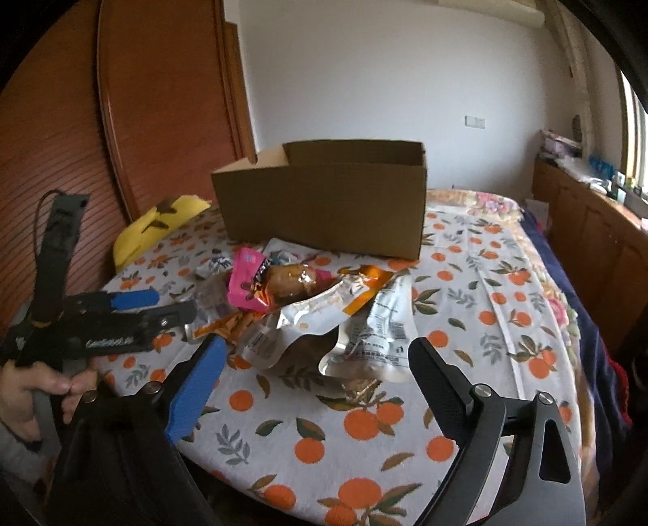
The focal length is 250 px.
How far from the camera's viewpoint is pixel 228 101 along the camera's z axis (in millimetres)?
1008

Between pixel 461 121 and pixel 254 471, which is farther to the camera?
pixel 461 121

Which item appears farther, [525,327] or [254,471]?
[525,327]

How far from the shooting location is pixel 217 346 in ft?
0.340

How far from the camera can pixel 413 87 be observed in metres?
1.433

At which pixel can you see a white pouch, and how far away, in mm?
(376, 331), 174 mm

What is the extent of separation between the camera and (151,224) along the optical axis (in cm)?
66.3

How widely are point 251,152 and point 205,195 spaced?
4.177 ft

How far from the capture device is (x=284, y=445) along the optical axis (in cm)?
14.3

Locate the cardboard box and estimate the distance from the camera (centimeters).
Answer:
(324, 202), 30.0 centimeters

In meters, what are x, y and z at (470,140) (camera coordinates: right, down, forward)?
(1.199, -1.004, 1.506)

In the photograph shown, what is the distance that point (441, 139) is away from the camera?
63.02 inches

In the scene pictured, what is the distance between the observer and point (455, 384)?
72 millimetres

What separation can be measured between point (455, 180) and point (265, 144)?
174.8 cm

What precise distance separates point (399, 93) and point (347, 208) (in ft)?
6.076

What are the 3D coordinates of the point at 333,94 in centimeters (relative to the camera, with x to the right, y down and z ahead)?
(12.5, -141.1, 167.3)

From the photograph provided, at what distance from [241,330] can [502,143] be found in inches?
86.67

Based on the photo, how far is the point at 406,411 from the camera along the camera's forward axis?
6.08 inches

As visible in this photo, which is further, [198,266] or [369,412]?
[198,266]
